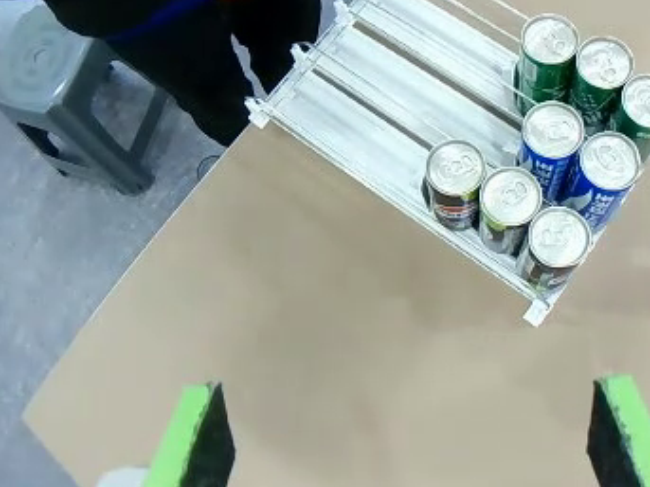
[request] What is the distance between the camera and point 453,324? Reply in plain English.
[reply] The depth is 652 mm.
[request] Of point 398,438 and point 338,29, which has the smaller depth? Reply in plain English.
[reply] Point 398,438 is nearer the lens.
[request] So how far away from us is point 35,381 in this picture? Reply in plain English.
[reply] Estimated at 1683 mm.
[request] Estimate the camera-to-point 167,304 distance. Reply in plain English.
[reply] Close to 715 mm.
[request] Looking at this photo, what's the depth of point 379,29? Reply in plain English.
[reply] I'd say 737 mm.
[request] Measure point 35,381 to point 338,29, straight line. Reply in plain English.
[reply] That's roughly 1370 mm.
